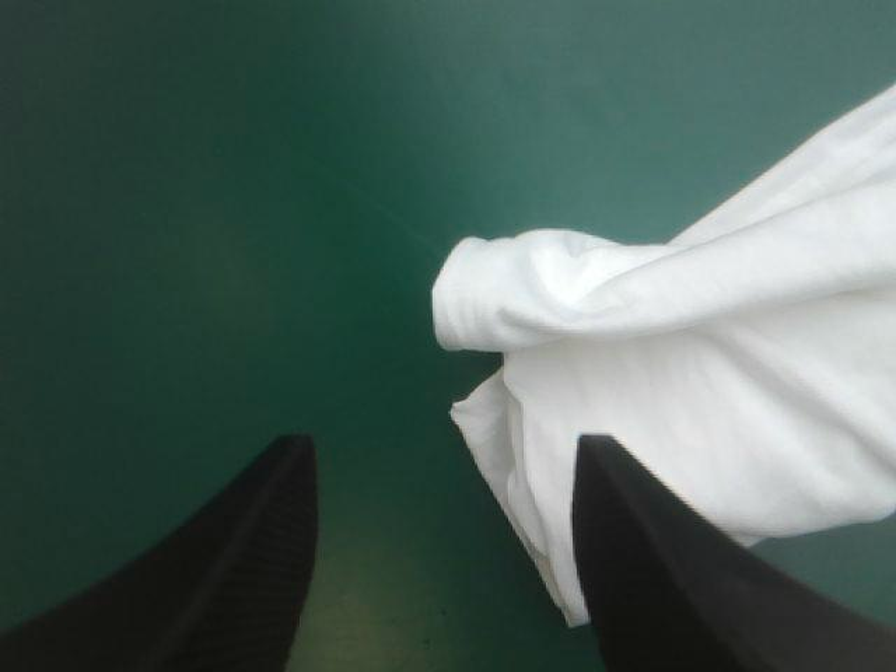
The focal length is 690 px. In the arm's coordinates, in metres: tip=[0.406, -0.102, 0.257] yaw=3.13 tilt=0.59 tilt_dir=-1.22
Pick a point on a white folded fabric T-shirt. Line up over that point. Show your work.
White folded fabric T-shirt: at (700, 363)
Spot straight below the gripper: (538, 454)
Gap right in the image ≈ 0.062 m
Gap up in the image ≈ 0.033 m
Image right, in the arm's axes = (cos(yaw), sin(yaw)) = (cos(3.13), sin(3.13)) = (-1.000, 0.012)
Image up, in the arm's axes = (-sin(yaw), cos(yaw)) = (-0.012, -1.000)
Move = gap right · image right + gap up · image up = 0.062 · (-1.000, 0.012) + 0.033 · (-0.012, -1.000) = (-0.062, -0.032) m
Goal = tip + move = (0.406, -0.102) + (-0.062, -0.032) = (0.344, -0.134) m
Length of the move = √((-0.062)² + (-0.032)²) = 0.070 m
Lined up to begin with (within 0.02 m)? 0.070 ≥ 0.02, so no
